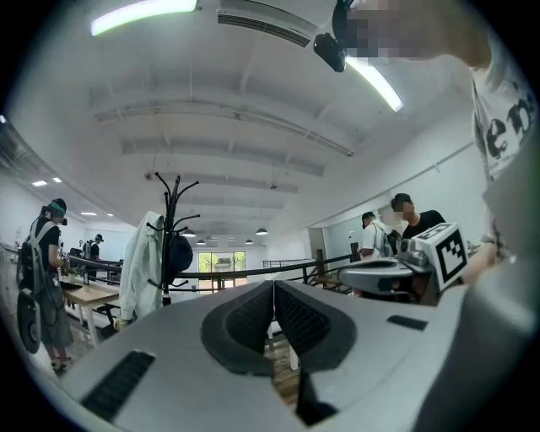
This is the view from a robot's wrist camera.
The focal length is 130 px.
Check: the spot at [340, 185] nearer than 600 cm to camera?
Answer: Yes.
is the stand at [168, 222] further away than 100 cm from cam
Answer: No.
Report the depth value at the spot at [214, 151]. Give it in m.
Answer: 2.760 m.
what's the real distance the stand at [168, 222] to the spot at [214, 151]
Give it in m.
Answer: 2.749 m.
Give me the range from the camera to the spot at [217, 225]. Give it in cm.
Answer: 591.4 cm.
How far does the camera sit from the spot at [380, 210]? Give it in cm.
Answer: 376.0 cm.
